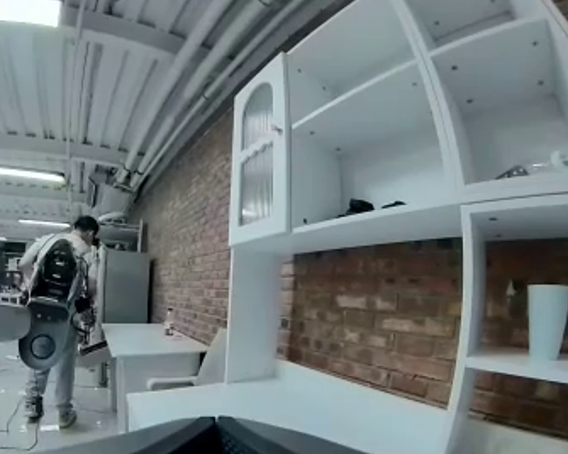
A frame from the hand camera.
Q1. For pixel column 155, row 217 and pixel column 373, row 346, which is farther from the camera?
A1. pixel column 155, row 217

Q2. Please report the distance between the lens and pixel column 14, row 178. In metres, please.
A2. roughly 2.92m

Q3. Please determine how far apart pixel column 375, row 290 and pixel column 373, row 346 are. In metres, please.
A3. roughly 0.18m

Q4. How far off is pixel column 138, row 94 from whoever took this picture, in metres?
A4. roughly 2.20m

